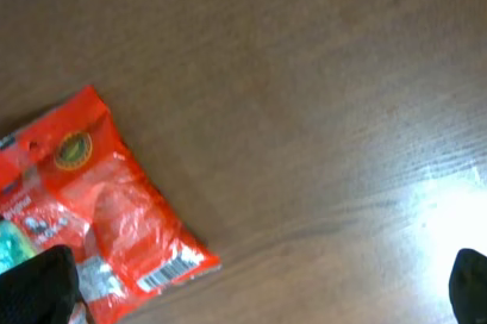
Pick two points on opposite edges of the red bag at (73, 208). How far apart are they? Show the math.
True span ≈ 15.5 cm
Endpoints: (17, 132), (142, 303)
Span in the image = √((142 - 17)² + (303 - 132)²) = 212 px
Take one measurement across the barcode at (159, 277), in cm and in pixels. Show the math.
True span ≈ 4.3 cm
Endpoints: (141, 288), (193, 257)
Span in the image = √((193 - 141)² + (288 - 257)²) = 61 px
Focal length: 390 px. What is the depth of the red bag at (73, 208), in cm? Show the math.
Distance = focal length × true span / span in the image = 390 × 15.5 / 212 = 28.5 cm
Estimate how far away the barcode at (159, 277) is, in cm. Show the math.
Distance = focal length × true span / span in the image = 390 × 4.3 / 61 = 27.5 cm
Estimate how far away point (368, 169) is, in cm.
30.3
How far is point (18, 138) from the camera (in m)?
0.273
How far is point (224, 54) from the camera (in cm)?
28.3
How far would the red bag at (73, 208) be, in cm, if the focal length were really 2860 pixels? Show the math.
Distance = focal length × true span / span in the image = 2860 × 15.5 / 212 = 209.1 cm
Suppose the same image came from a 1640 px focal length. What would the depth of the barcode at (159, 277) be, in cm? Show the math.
Distance = focal length × true span / span in the image = 1640 × 4.3 / 61 = 115.6 cm
